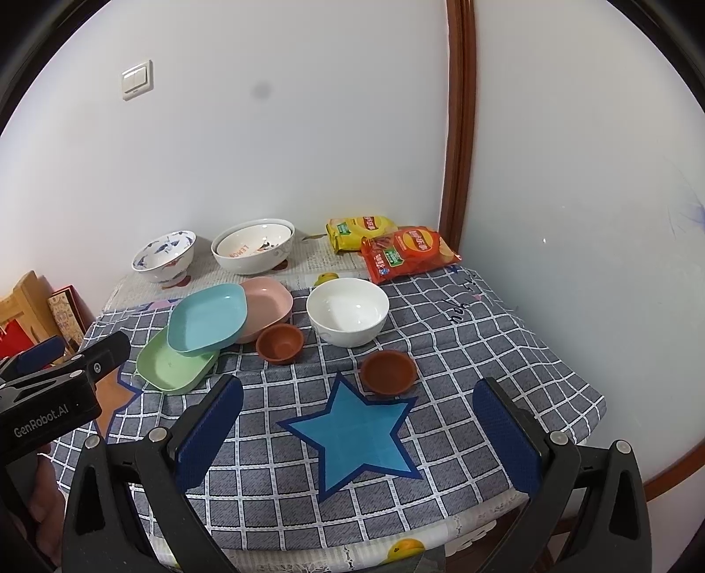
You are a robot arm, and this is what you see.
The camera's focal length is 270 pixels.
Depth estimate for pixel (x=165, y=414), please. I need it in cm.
29.4 centimeters

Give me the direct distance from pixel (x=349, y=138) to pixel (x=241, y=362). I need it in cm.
55.9 centimeters

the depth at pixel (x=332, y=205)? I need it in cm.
68.2 centimeters

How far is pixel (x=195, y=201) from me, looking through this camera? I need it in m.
0.571 meters

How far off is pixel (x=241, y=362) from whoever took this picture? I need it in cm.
37.8 centimeters

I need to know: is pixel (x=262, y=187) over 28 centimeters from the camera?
yes

